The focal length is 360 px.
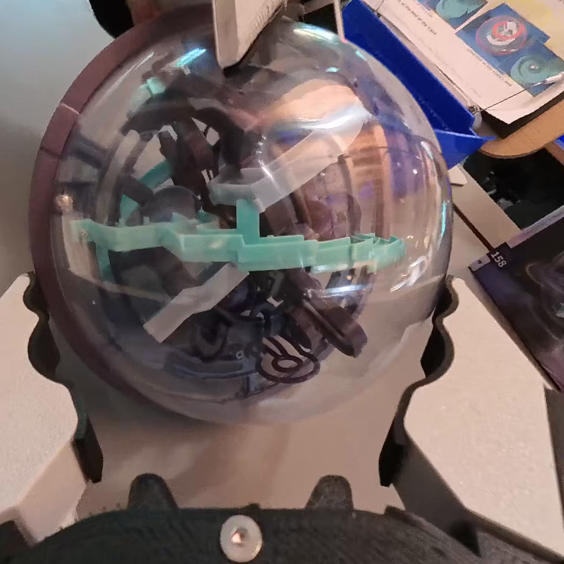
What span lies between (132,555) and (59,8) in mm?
440

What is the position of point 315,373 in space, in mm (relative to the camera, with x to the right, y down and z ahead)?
(8, 27, 106)

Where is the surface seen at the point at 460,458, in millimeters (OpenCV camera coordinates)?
(31, 32, 68)

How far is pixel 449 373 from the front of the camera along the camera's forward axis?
0.09 m

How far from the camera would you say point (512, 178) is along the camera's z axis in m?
1.86

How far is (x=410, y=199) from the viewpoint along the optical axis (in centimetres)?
10.6

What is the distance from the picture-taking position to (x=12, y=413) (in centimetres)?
6.4

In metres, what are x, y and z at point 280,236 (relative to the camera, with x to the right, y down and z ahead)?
(-0.001, -0.011, 0.091)

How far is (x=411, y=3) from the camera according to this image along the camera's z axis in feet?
1.63

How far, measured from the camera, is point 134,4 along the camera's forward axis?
15.7cm

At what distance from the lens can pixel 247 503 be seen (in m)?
0.17

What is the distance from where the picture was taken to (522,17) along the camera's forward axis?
45.8 centimetres

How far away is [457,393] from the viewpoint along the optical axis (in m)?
0.08
